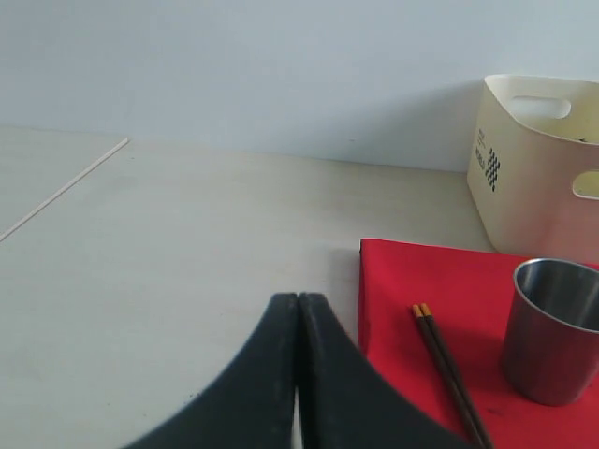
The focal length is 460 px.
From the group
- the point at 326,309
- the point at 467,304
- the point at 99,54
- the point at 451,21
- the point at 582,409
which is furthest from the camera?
the point at 99,54

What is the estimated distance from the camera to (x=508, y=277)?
0.411 metres

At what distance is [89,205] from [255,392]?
0.499m

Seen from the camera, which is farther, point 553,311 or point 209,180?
point 209,180

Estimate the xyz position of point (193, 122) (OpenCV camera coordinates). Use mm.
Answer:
(-148, -116, 653)

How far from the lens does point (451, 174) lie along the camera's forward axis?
0.625 metres

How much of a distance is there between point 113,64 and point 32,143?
6.46 inches

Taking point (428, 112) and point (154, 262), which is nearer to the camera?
point (154, 262)

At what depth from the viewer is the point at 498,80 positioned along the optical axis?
555mm

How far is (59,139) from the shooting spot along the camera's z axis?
0.663 meters

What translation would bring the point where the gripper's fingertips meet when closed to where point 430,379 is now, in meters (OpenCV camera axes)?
(0.090, 0.089, 0.199)

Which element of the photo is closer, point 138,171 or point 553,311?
point 553,311

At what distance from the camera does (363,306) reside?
378mm

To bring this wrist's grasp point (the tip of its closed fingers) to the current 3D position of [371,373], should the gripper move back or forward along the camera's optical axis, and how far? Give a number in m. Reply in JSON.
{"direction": "back", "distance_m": 0.040}

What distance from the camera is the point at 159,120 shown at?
65.9cm

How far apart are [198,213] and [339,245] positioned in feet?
0.527

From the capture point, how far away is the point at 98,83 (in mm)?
642

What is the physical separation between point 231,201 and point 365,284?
0.695 feet

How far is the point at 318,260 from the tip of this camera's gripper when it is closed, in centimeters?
33.2

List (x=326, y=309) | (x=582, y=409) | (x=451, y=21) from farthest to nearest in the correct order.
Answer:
1. (x=451, y=21)
2. (x=582, y=409)
3. (x=326, y=309)

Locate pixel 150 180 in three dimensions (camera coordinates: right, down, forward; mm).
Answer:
(-183, -29, 574)

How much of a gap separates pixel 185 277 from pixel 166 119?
31.4 centimetres

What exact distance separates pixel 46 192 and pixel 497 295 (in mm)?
491

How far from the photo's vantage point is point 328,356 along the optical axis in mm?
85

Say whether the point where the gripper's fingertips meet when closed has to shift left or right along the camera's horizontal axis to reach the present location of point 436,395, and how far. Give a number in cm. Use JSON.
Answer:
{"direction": "right", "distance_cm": 9.0}

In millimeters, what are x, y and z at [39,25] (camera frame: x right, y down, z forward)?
(-338, -233, 610)

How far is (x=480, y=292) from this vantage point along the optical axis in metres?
0.395
